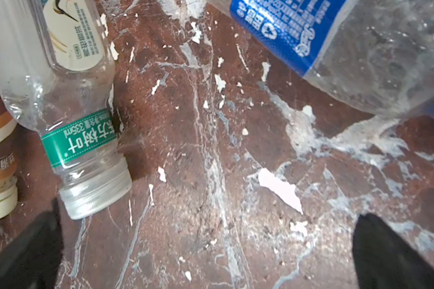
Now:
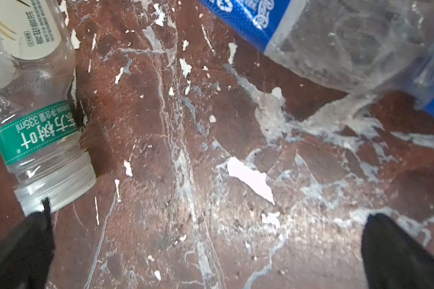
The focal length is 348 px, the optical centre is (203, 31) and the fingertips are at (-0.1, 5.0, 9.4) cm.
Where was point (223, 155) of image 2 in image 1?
[254, 166]
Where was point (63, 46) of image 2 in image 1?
[105, 58]
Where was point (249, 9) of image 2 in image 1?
[292, 38]
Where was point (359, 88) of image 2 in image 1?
[388, 111]
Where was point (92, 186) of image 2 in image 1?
[129, 189]
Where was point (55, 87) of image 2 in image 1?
[98, 96]
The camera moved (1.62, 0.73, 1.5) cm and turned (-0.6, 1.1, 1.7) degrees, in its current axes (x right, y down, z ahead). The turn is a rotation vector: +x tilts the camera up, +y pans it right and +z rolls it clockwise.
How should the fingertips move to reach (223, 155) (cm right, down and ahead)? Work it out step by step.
In image 1: (254, 166)
Lens distortion: small
With the camera's turn undone = (254, 166) rotated by (0.6, -1.1, -1.7) degrees = (251, 160)
Parallax in x = 251 - 223 = 28 px
Pixels from centre = 251 - 203 = 48 px
Depth = (focal length × move right - pixels from centre × move ahead) / parallax = (348 × 1.62 - 48 × 1.5) / 28 = (563.76 - 72) / 28 = 491.76 / 28 = 17.6 cm
Right of the camera ≈ 1.0 cm
Down from the camera ≈ 5.9 cm
Offset = (right, down, depth) - fingertips = (1.0, 5.9, 17.6) - (-0.1, 5.0, 9.4) = (1.1, 0.9, 8.2) cm
Is that point where the fingertips would close? no
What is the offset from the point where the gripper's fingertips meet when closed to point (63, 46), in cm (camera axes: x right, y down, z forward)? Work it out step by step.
In image 1: (105, 58)
Lens distortion: small
With the camera's turn undone = (105, 58) rotated by (0.6, -1.1, -1.7) degrees = (99, 57)
Parallax in x = 99 - 63 = 36 px
Pixels from centre = 99 - 203 = -104 px
Depth = (focal length × move right - pixels from centre × move ahead) / parallax = (348 × 1.62 - (-104) × 1.5) / 36 = (563.76 - (-156)) / 36 = 719.76 / 36 = 20.0 cm
Right of the camera = (x - centre x) × depth / focal length = (63 - 203) × 20.0 / 348 = -8.0 cm
Down from the camera = (y - centre y) × depth / focal length = (46 - 31) × 20.0 / 348 = 0.9 cm
Offset = (right, down, depth) - fingertips = (-8.0, 0.9, 20.0) - (-0.1, 5.0, 9.4) = (-7.9, -4.1, 10.6) cm
Is that point where the fingertips would close? no
